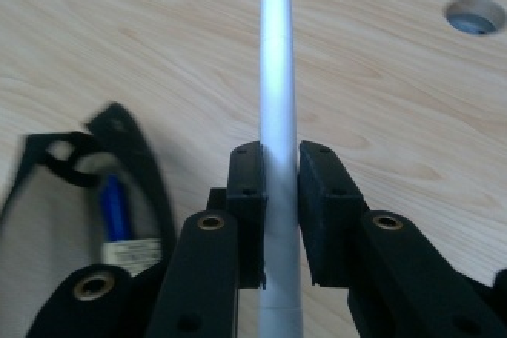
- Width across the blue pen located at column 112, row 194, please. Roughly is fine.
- About 2 centimeters across.
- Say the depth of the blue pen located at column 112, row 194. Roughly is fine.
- That's 23 centimeters.
